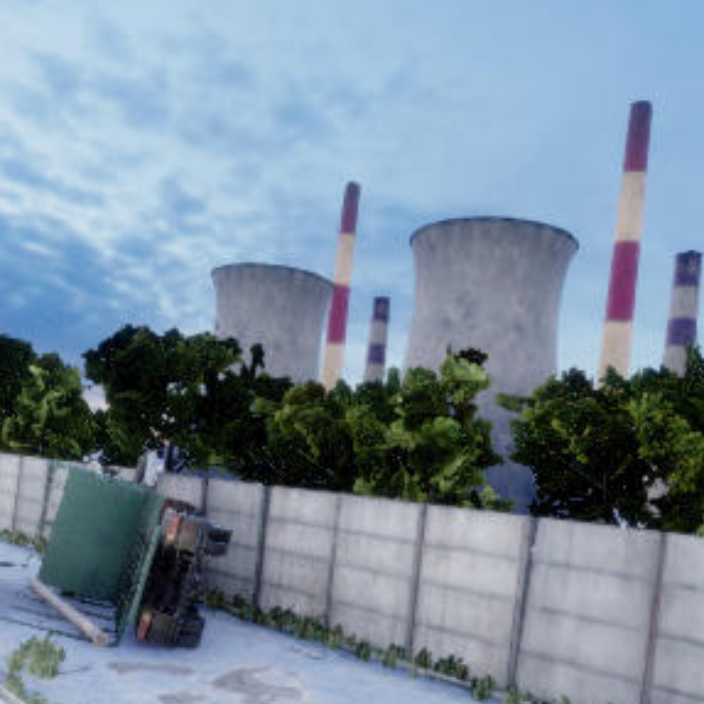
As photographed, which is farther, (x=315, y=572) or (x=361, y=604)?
(x=315, y=572)

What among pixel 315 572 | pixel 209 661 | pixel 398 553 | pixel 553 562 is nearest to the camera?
pixel 209 661

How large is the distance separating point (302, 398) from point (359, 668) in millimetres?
10735

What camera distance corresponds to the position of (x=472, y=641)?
1692 cm

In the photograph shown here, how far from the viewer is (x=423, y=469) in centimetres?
2096

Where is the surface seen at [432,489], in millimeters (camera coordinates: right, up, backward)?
(2131, -3925, -21450)

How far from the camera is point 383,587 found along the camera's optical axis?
18836 mm

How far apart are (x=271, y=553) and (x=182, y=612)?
650cm

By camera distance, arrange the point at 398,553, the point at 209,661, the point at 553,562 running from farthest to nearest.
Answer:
1. the point at 398,553
2. the point at 553,562
3. the point at 209,661

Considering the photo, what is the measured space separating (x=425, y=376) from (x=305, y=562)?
6.02 meters

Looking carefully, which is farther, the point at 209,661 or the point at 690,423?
the point at 690,423

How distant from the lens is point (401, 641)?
18164 millimetres

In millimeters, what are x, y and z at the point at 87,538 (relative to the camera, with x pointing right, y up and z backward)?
(-7301, -5201, -20374)

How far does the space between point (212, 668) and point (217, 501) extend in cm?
931

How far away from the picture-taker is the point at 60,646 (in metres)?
13.8

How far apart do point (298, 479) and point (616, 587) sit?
11581 millimetres

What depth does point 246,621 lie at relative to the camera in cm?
1979

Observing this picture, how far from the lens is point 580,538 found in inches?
635

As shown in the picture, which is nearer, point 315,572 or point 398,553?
point 398,553

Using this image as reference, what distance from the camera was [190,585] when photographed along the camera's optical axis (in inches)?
614

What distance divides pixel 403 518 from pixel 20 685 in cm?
1006

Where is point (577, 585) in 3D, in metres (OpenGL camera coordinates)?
(4.50, -4.84, -15.86)

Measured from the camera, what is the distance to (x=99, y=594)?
797 inches
